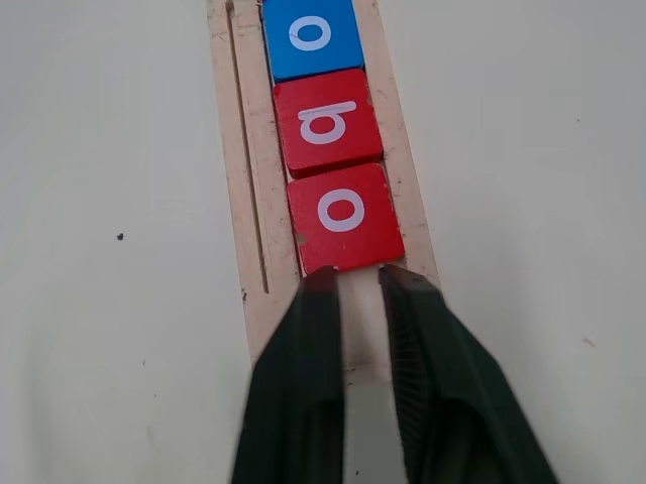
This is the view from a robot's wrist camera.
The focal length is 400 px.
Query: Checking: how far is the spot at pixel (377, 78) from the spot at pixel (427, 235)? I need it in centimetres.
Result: 5.9
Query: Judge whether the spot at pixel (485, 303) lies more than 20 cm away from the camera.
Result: no
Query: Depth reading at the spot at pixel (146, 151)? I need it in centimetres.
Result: 14.0
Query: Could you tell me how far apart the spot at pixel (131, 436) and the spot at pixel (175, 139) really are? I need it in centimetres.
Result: 10.0
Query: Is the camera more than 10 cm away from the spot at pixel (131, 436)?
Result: yes
